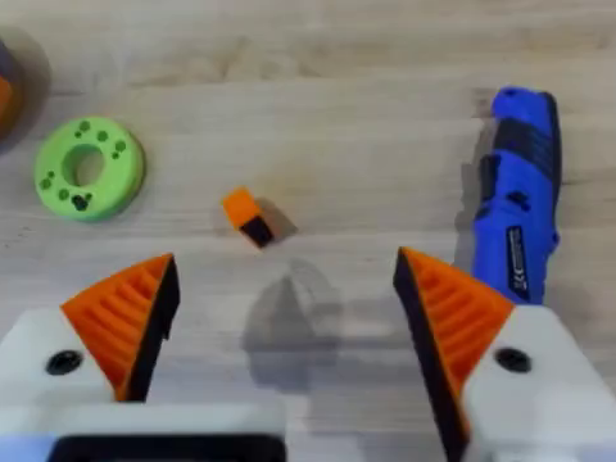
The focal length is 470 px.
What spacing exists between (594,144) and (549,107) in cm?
5.7

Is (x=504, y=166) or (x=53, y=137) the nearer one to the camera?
(x=504, y=166)

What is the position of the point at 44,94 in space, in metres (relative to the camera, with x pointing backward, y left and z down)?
(-0.413, 0.241, -0.125)

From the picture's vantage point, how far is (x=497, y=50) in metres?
0.394

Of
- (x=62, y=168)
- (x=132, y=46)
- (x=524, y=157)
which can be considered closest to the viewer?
(x=524, y=157)

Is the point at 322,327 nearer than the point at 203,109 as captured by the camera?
Yes

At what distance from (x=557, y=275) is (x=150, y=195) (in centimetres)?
32.2

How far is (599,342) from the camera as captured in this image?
1.133 ft

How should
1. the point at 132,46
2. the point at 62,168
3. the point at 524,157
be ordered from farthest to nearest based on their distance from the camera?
the point at 132,46, the point at 62,168, the point at 524,157

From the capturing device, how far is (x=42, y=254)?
1.256 ft

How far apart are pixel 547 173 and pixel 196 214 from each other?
0.263 metres

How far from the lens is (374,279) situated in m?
0.363

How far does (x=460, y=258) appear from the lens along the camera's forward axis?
1.186 ft

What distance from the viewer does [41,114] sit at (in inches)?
16.11

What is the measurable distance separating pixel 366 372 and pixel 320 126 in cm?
19.8

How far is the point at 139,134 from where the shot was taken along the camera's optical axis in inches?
15.73

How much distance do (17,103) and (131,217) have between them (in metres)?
0.150

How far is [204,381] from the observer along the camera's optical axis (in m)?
0.355

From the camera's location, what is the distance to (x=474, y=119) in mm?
383

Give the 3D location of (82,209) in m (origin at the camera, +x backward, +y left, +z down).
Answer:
(-0.368, 0.182, -0.017)

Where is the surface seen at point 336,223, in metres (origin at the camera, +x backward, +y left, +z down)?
(-0.373, -0.022, -0.006)

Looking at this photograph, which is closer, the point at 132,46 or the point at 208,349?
the point at 208,349

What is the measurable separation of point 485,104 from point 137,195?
295 millimetres
